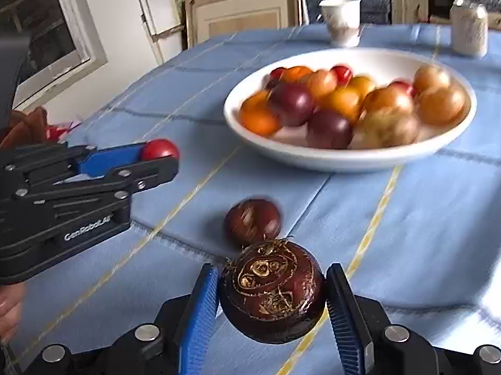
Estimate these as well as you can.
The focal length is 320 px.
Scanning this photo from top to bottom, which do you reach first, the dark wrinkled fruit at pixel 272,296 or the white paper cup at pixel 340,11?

the white paper cup

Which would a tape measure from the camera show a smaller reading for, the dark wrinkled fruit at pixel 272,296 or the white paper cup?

the dark wrinkled fruit

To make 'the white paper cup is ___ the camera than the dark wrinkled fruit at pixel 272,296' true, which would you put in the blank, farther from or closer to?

farther from

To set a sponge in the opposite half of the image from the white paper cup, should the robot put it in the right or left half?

left

